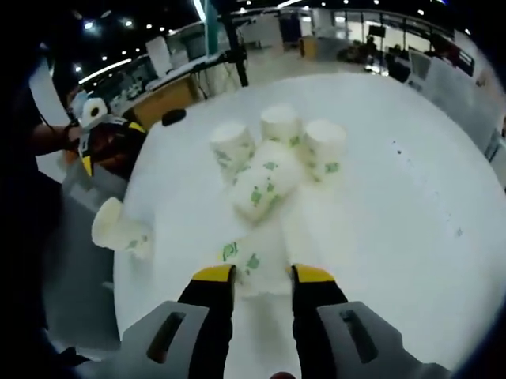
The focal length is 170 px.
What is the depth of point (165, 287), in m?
0.176
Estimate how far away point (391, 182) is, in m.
0.210
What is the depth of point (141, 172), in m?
0.345
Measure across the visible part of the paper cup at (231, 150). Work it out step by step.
Actual span ≈ 5.6 cm
Endpoints: (215, 157), (254, 141)
Span in pixels = √((254 − 215)² + (157 − 141)²) = 42 px
